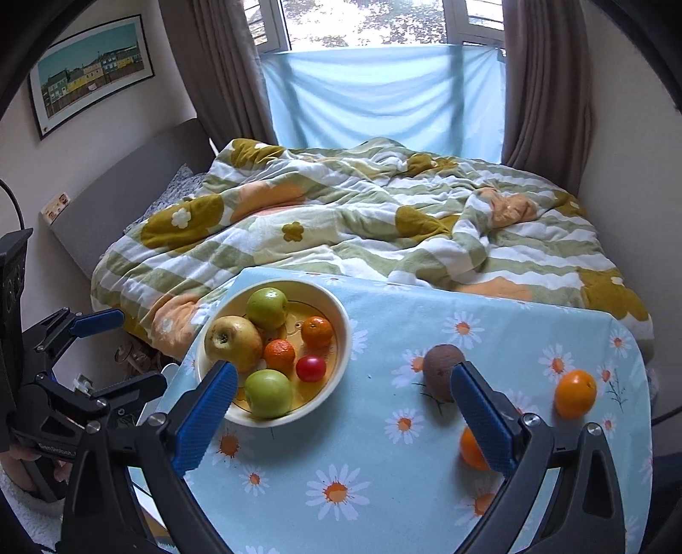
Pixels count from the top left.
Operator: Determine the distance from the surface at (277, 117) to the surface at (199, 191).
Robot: 75.2 cm
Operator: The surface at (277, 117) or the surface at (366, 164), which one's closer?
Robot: the surface at (366, 164)
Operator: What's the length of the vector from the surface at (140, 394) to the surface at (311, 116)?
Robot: 158.9 cm
